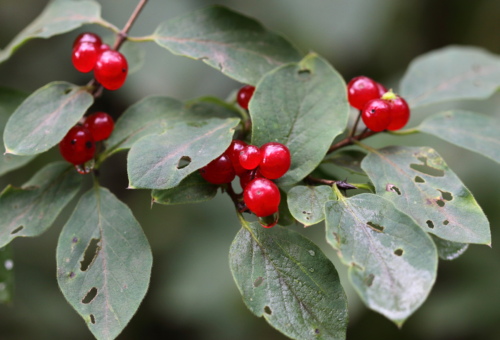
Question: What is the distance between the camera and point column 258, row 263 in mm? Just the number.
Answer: 98

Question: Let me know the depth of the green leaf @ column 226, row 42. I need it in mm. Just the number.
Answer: 121

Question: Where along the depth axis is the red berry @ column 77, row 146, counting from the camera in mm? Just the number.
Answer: 111

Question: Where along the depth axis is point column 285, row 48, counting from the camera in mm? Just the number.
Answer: 124

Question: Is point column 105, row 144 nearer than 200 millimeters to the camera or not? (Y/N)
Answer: Y

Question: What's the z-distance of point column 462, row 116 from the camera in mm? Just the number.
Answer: 133

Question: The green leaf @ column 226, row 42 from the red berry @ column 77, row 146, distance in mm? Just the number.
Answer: 44

